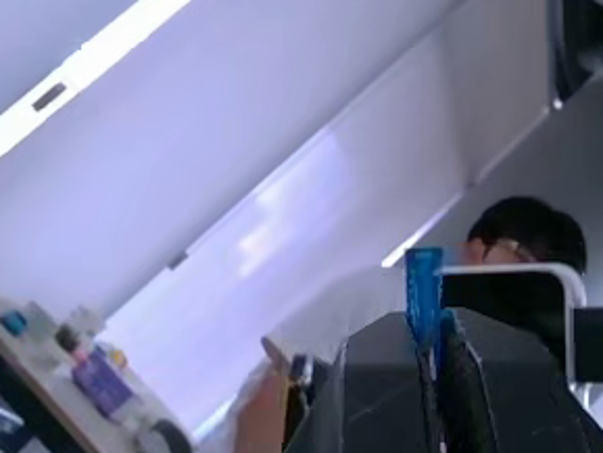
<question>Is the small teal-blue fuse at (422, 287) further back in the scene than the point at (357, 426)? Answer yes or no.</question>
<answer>Yes.</answer>
